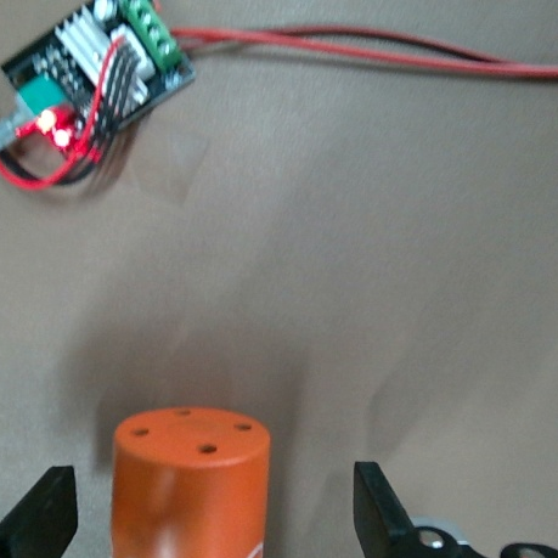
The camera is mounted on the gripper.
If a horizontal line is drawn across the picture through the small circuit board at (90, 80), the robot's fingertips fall below it.
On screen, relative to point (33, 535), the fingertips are higher.
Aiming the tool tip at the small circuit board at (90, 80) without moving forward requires 37 millimetres left and 129 millimetres up.
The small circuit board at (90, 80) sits 140 millimetres from the camera.
